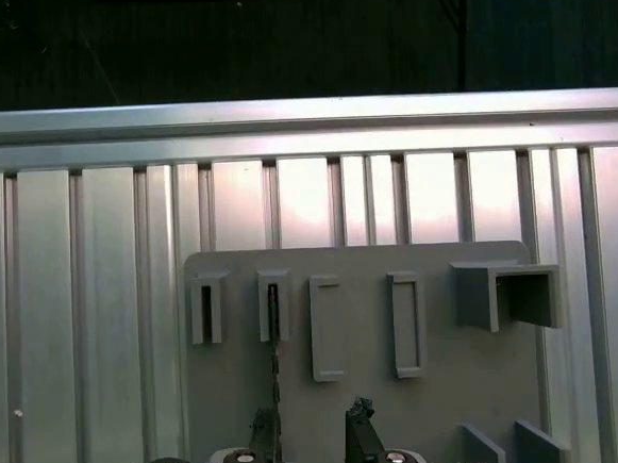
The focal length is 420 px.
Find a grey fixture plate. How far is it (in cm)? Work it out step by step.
Pixel: (371, 326)
Edges: (189, 376), (536, 363)
Size in pixels = sqrt((536 - 189)^2 + (376 - 363)^2) = 347 px
Actual size: about 20.8 cm
Depth = focal length * actual size / size in pixels = 420 * 20.8 / 347 = 25.2 cm
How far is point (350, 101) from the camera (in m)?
0.260
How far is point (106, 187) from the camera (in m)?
0.255
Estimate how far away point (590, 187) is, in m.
0.264
